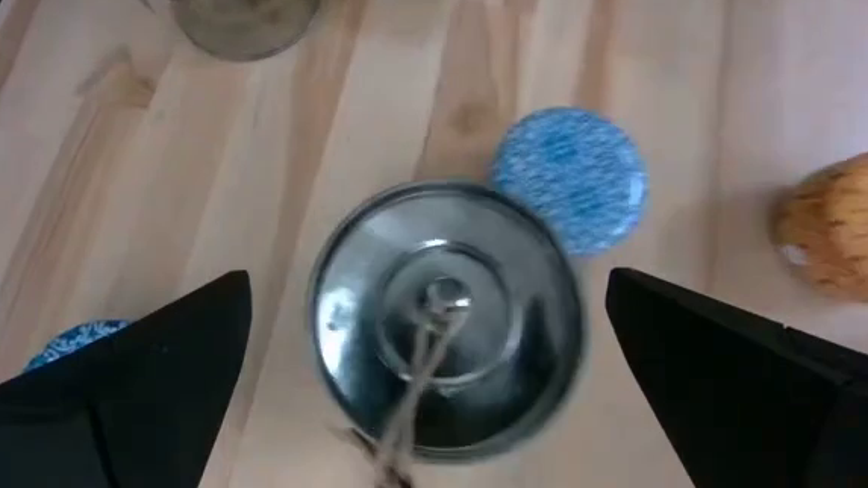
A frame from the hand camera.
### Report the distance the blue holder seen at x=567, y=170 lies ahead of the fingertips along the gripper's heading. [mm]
88 mm.

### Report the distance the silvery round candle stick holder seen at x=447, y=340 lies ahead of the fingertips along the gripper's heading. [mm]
15 mm.

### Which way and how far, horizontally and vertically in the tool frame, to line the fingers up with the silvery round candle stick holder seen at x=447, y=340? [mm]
Right: 3 mm / down: 22 mm.

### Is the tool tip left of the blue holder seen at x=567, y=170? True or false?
True.

